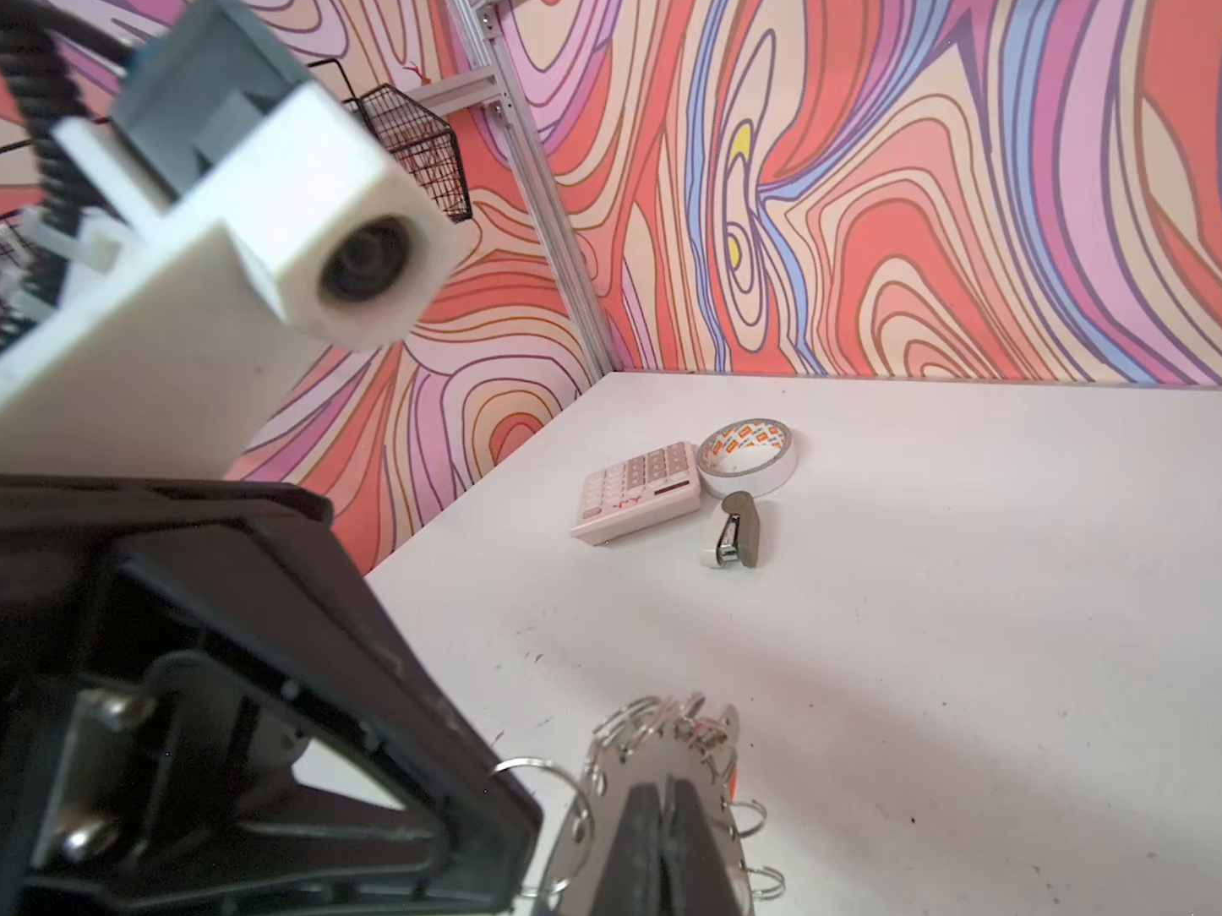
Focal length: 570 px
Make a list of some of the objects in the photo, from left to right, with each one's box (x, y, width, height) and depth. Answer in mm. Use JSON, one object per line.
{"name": "pink calculator", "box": [571, 441, 130, 103], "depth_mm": 527}
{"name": "roll of tape", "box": [696, 418, 101, 80], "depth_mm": 521}

